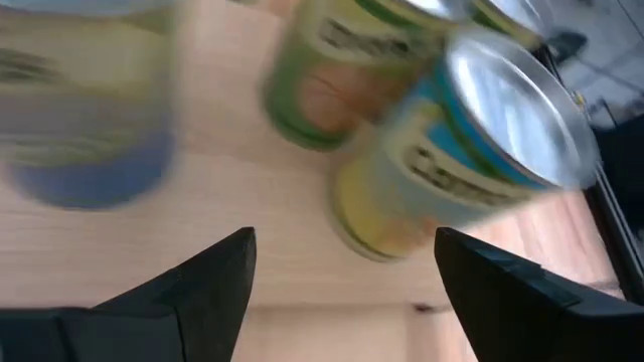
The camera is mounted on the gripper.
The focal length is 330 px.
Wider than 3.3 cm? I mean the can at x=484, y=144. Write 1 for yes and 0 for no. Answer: 1
